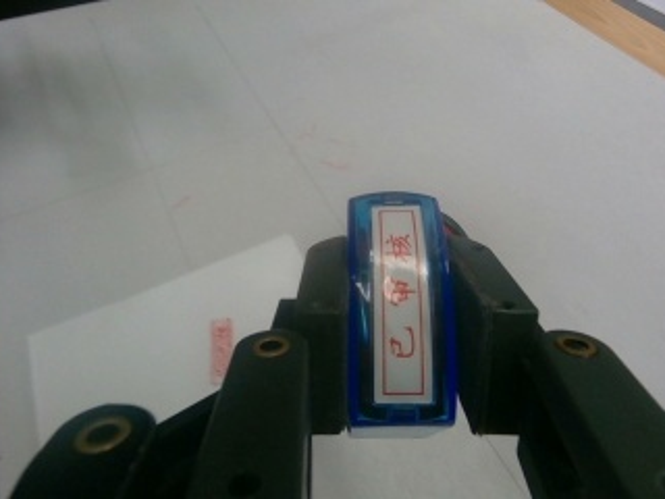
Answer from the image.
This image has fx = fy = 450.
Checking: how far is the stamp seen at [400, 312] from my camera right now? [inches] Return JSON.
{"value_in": 3.4}
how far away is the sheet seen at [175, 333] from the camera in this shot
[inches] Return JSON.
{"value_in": 9.5}
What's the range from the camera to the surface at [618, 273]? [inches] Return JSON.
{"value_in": 9.9}
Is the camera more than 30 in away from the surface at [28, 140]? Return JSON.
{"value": false}
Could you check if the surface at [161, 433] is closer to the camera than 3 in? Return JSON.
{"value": true}
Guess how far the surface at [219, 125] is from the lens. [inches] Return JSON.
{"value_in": 13.2}
